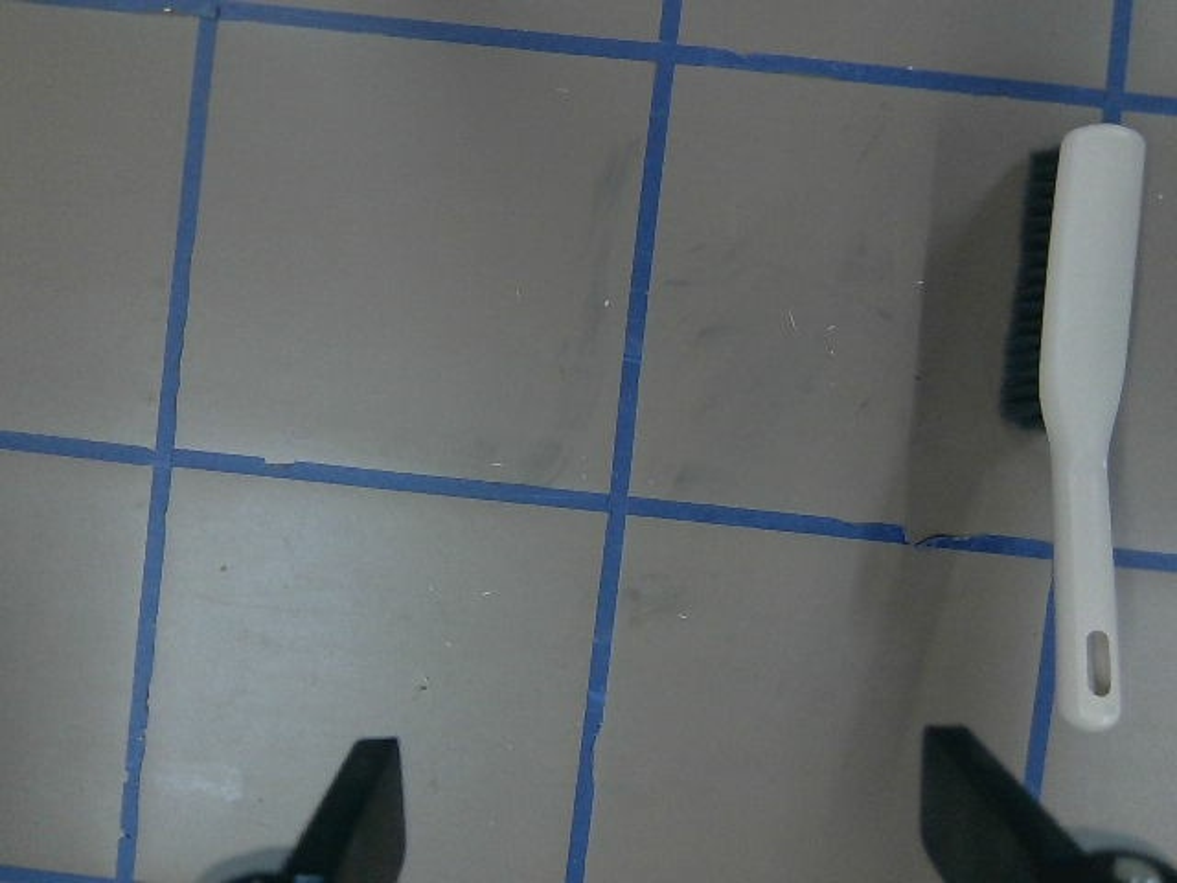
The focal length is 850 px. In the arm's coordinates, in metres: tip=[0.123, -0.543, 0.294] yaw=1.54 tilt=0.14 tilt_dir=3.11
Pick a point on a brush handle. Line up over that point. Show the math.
Brush handle: at (1100, 157)
Going straight down, the gripper lands at: (621, 572)
Error right in the picture ≈ 0.226 m
Error up in the picture ≈ 0.194 m
Picture right, in the arm's axes = (cos(yaw), sin(yaw)) = (cos(1.54), sin(1.54)) = (0.031, 1.000)
Picture up, in the arm's axes = (-sin(yaw), cos(yaw)) = (-1.000, 0.031)
Move = error right × picture right + error up × picture up = 0.226 × (0.031, 1.000) + 0.194 × (-1.000, 0.031) = (-0.187, 0.232) m
Goal = tip + move = (0.123, -0.543) + (-0.187, 0.232) = (-0.064, -0.311) m
Distance to move = √((-0.187)² + 0.232²) = 0.298 m
Already lined up (within 0.02 m)? 0.298 ≥ 0.02, so no
